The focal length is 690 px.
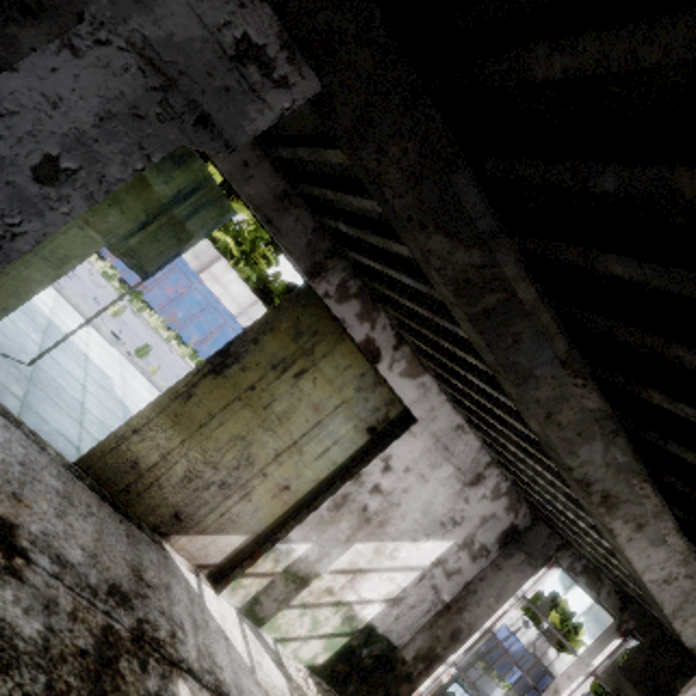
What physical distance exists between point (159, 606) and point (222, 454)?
92.4 inches

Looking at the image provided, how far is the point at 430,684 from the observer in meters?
11.2

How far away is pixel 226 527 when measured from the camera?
1086 centimetres

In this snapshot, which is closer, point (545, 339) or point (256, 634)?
point (545, 339)

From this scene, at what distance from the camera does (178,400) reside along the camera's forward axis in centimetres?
1016

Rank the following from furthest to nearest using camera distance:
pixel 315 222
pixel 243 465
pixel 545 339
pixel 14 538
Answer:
pixel 243 465 → pixel 315 222 → pixel 14 538 → pixel 545 339

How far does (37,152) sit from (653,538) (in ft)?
14.3

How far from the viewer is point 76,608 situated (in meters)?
7.25

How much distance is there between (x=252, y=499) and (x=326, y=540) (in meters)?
1.32

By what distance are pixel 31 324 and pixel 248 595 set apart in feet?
21.8

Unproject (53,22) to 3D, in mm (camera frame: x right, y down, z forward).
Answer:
(-3113, -3567, 8381)

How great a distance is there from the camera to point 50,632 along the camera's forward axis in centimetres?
659

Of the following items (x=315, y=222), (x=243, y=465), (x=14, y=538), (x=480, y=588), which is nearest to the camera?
(x=14, y=538)

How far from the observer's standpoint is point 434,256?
12.2ft

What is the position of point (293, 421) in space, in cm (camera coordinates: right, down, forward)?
(-71, 111, 1073)

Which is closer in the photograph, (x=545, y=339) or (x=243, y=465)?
(x=545, y=339)

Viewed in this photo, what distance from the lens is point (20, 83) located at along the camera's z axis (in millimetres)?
2926

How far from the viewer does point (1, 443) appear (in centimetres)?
872

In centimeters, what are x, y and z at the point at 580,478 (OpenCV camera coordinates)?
(156, 88, 443)

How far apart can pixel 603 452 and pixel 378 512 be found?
727 cm

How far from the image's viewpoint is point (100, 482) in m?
10.2

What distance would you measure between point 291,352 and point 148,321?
1792cm
